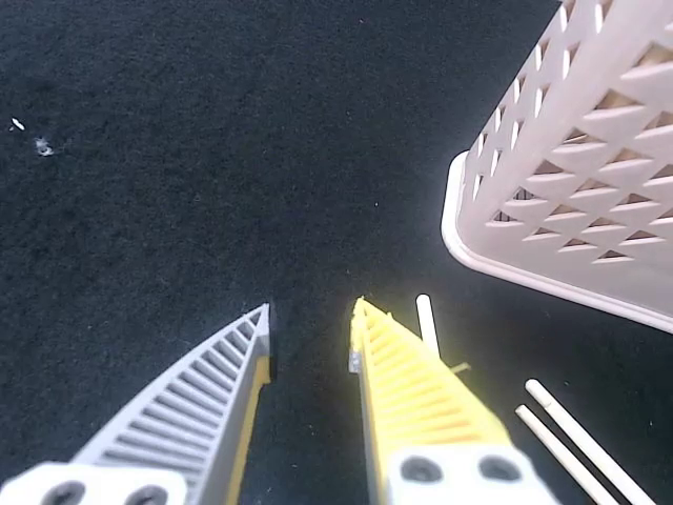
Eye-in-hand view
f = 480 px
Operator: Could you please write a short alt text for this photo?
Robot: A robot gripper with ridged fingers reaches over a dark surface near a pale pink basket and some thin sticks.
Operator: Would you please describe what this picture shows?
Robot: Two pointed gripper fingers, one grey and one yellow, are seen over a dark, fuzzy surface, with a pale pink perforated basket at the upper right and thin, light-coloured sticks at the lower right.
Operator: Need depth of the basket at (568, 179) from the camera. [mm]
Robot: 166 millimetres
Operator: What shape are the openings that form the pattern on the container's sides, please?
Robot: Mostly triangular
